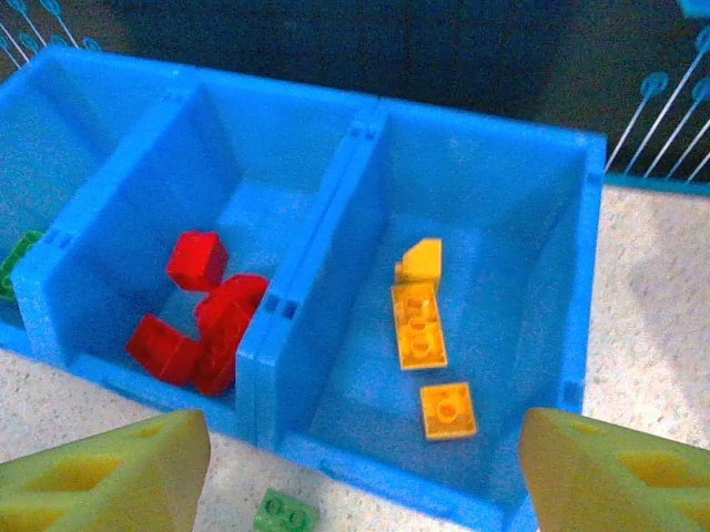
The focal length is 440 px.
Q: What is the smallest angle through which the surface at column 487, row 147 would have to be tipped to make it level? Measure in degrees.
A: 87°.
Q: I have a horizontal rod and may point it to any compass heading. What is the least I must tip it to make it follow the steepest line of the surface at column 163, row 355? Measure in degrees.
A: 28°.
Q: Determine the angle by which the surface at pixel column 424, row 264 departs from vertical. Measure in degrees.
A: 88°.
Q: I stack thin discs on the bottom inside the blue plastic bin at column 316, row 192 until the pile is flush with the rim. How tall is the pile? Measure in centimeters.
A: 10.8 centimetres.
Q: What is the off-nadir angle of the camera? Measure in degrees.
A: 31°.
